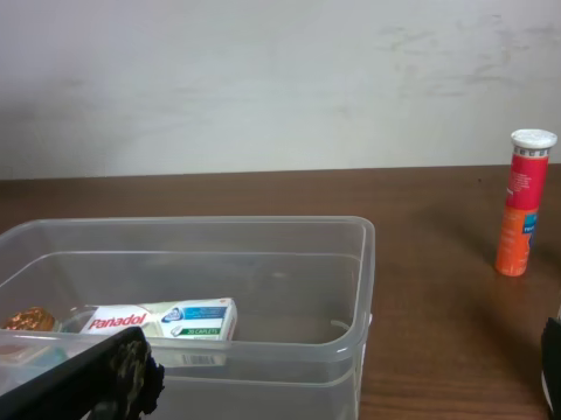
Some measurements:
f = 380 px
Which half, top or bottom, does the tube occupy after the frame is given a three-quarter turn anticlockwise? bottom
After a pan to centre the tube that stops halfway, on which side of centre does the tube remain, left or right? right
